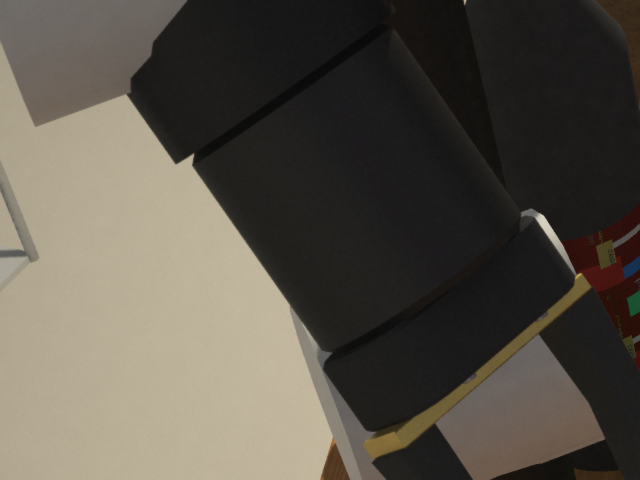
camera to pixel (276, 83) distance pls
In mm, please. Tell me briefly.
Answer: About 678 millimeters.
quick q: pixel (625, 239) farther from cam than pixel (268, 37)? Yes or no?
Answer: Yes.
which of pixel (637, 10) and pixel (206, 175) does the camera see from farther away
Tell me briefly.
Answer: Probably pixel (637, 10).
